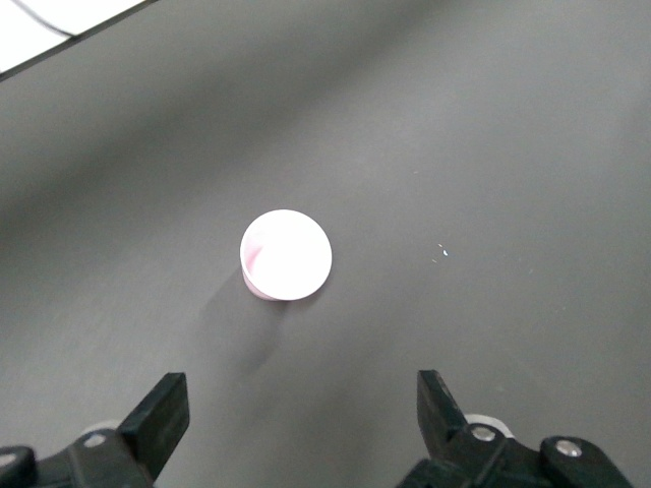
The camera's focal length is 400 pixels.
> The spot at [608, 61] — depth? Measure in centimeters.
roughly 66.8 centimeters
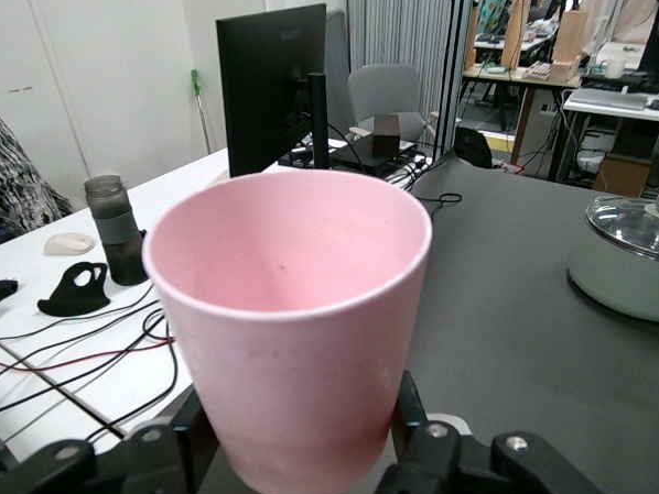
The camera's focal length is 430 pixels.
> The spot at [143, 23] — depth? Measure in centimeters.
roughly 223.9 centimeters
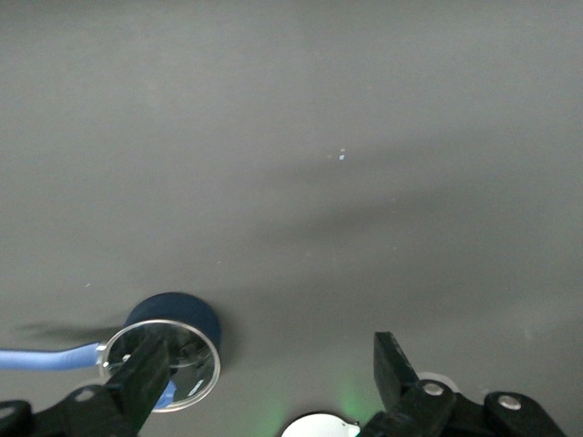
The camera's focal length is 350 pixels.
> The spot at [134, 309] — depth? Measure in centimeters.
roughly 57.5 centimeters
